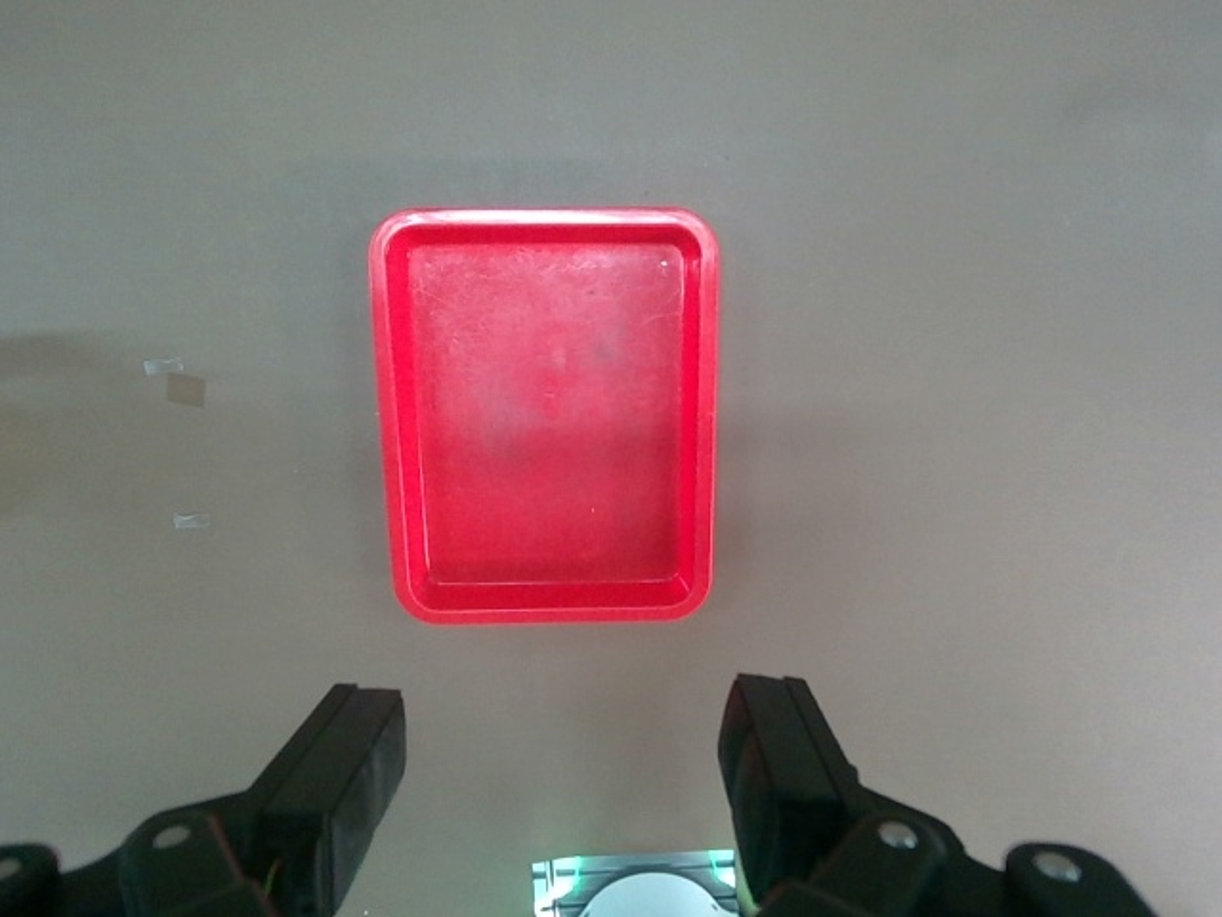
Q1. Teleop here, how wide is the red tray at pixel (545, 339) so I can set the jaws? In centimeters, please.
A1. Approximately 26.3 cm.

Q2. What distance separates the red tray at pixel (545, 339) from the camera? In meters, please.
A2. Depth: 0.596 m.

